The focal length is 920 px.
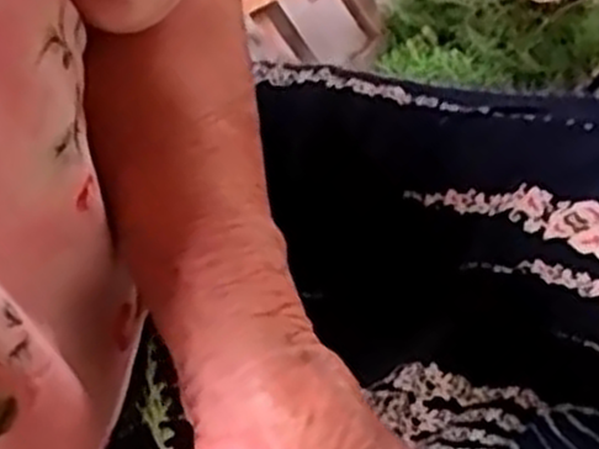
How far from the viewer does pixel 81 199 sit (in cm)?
28.8

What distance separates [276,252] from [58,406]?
84 millimetres

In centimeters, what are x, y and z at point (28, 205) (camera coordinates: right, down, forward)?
(-7.9, -0.6, 26.6)

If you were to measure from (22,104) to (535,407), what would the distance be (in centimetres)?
25.6

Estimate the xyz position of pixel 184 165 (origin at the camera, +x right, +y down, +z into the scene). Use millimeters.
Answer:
(-39, -20, 306)

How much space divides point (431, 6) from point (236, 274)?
0.727 meters

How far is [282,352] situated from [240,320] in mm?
17

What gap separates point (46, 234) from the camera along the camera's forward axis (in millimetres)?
281

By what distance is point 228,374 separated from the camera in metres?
0.284

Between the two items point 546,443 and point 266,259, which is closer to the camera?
point 266,259

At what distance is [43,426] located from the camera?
291 mm

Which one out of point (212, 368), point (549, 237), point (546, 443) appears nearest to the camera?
point (212, 368)

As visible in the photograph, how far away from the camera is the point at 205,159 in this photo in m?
0.306

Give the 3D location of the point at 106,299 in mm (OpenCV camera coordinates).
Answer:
(-70, 27, 334)

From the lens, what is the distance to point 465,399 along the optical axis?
1.304 feet

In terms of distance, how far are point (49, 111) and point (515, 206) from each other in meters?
0.181

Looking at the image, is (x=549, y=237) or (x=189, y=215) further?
(x=549, y=237)

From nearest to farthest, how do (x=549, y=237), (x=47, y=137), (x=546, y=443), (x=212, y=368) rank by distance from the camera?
(x=47, y=137) < (x=212, y=368) < (x=549, y=237) < (x=546, y=443)

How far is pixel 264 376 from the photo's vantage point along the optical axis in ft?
0.912

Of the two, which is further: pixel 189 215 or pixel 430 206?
pixel 430 206

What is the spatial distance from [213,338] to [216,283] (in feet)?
0.057

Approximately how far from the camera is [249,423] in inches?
10.86

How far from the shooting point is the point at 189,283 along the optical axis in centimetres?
29.6
